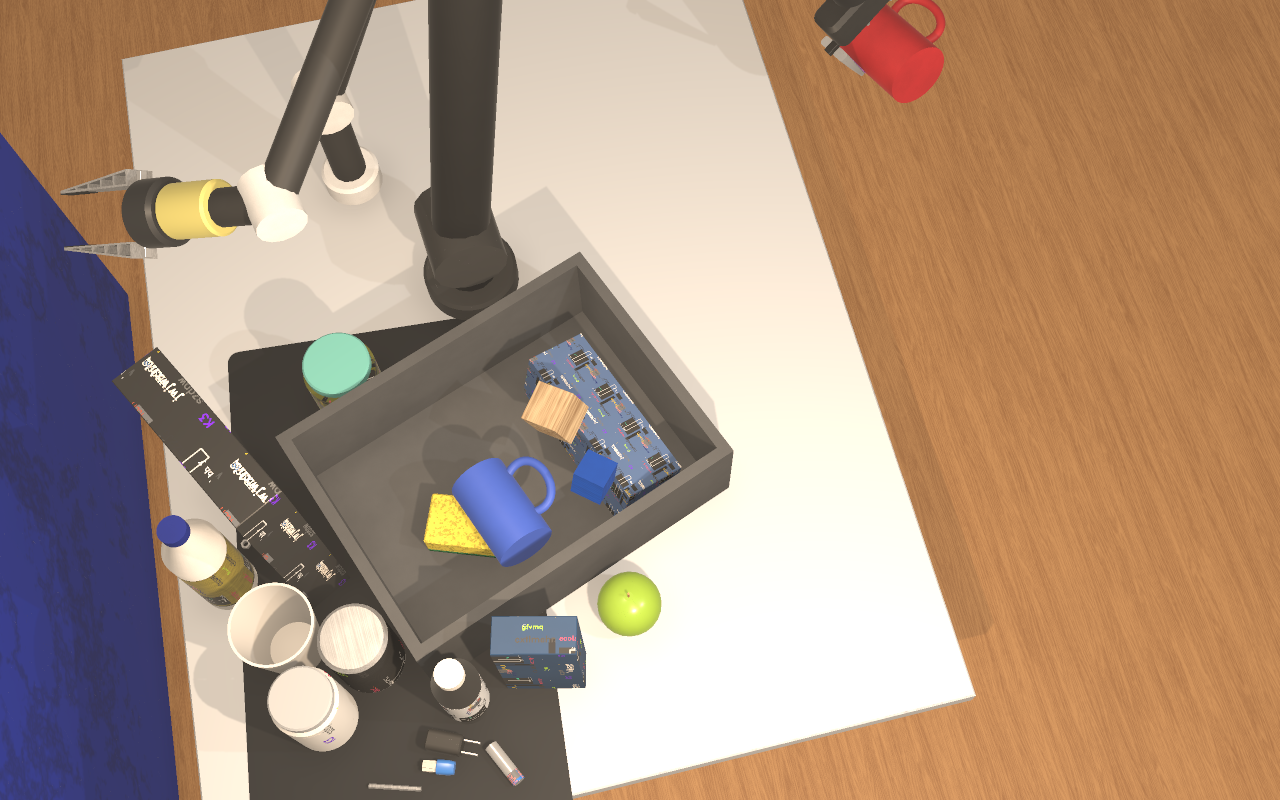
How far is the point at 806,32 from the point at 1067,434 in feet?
2.99

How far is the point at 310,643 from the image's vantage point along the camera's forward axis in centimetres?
141.9

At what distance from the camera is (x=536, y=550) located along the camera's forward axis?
1.51 m

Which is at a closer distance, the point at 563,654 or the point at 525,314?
the point at 563,654

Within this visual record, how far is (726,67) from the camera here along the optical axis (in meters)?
1.81

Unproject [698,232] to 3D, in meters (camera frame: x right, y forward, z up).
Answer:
(0.074, 1.712, 0.211)

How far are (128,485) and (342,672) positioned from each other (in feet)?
3.00

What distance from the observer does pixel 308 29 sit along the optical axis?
1.85 meters

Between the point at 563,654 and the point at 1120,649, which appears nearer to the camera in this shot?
the point at 563,654

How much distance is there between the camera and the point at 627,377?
1.63 meters

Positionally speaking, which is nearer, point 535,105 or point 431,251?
point 431,251

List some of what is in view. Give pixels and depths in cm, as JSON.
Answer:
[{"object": "jar", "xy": [312, 708], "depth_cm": 136.6}, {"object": "battery", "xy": [504, 763], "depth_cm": 144.6}]

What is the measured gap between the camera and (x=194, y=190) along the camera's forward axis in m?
1.44

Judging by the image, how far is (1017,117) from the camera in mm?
2494

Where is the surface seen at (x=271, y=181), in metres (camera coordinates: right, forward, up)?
(-0.380, 1.400, 0.225)

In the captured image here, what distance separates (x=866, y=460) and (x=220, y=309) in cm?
81.0

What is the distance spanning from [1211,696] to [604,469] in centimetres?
116.4

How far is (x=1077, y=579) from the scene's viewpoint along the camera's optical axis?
2.15m
